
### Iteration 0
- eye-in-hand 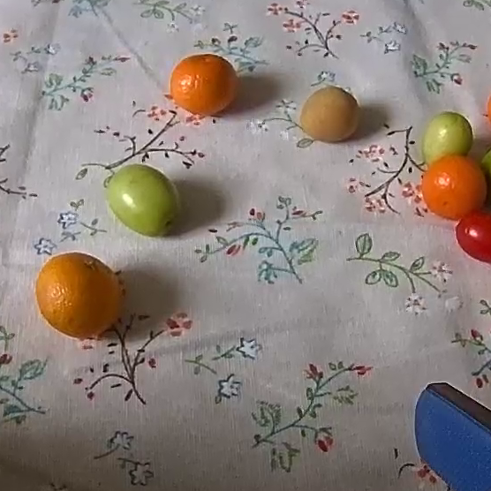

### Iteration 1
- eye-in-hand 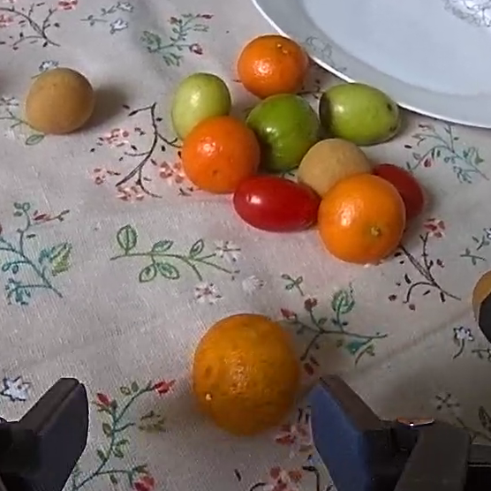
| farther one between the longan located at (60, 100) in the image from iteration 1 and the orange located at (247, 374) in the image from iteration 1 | the longan |
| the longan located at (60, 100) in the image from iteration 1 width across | 3.0 centimetres |
